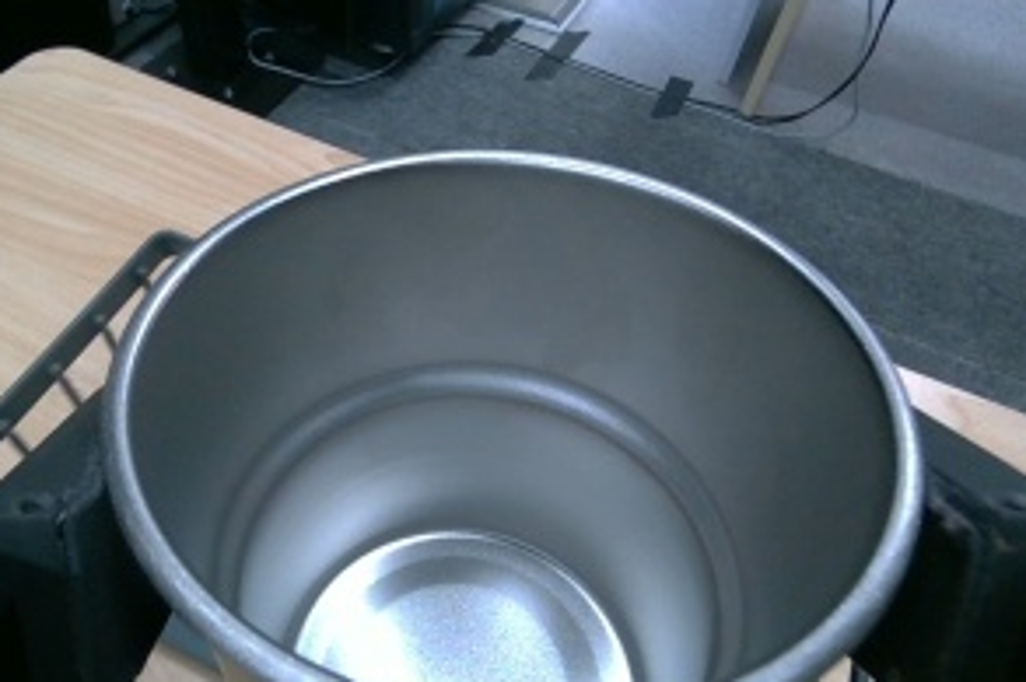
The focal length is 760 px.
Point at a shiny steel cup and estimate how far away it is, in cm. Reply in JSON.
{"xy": [516, 459], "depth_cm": 11.6}
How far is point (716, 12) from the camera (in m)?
1.690
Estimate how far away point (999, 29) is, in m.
1.628
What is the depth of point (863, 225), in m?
1.288
